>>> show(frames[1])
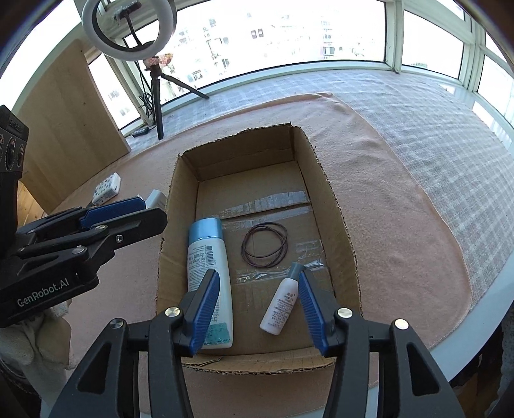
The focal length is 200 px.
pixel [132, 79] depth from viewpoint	0.36 m
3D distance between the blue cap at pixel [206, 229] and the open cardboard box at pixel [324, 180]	0.14 m
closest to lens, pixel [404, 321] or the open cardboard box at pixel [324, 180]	pixel [404, 321]
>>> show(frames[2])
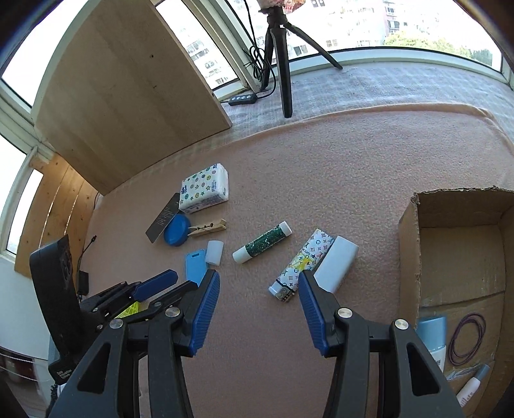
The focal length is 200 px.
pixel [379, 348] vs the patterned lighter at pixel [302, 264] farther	the patterned lighter at pixel [302, 264]
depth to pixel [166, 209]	0.32 m
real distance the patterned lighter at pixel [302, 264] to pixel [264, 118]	0.26 m
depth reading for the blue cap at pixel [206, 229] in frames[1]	0.22 m
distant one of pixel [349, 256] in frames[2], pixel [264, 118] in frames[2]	pixel [264, 118] in frames[2]
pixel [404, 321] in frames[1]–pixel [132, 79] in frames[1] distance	0.68 m
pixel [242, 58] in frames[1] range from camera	0.45 m
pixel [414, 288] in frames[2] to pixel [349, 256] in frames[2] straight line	0.06 m
